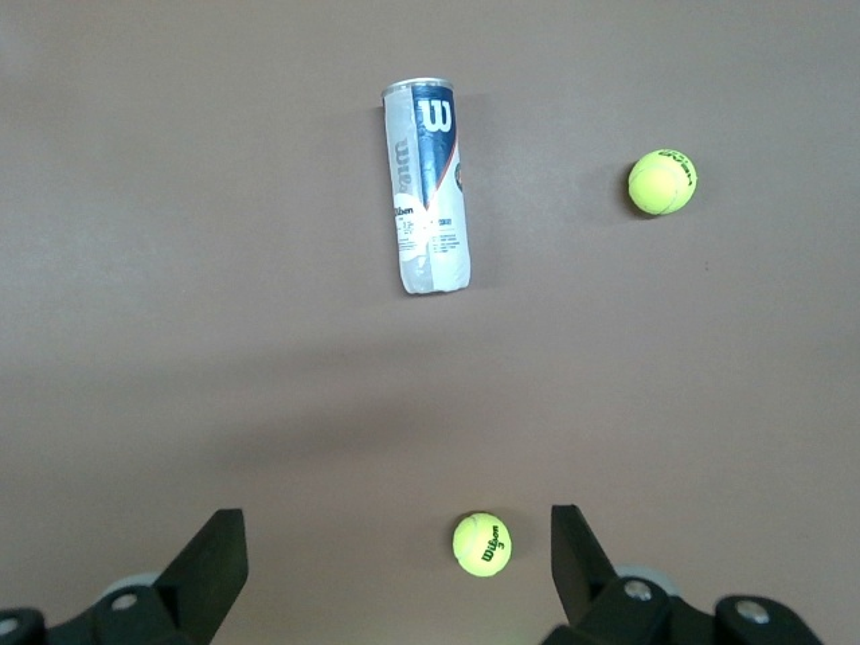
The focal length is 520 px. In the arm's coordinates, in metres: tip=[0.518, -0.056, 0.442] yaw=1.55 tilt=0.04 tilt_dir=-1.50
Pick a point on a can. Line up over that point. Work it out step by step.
Can: pixel (419, 104)
Spot straight below the gripper: (434, 329)
Gap right in the image ~ -0.010 m
Gap up in the image ~ 0.231 m
Image right, in the arm's axes = (cos(yaw), sin(yaw)) = (cos(1.55), sin(1.55)) = (0.021, 1.000)
Image up, in the arm's axes = (-sin(yaw), cos(yaw)) = (-1.000, 0.021)
Move = gap right * image right + gap up * image up = -0.010 * (0.021, 1.000) + 0.231 * (-1.000, 0.021) = (-0.231, -0.005) m
Goal = tip + move = (0.518, -0.056) + (-0.231, -0.005) = (0.287, -0.061) m
Length of the move = sqrt((-0.231)**2 + (-0.005)**2) = 0.231 m
Lined up before moving (within 0.02 m)? 0.231 >= 0.02, so no
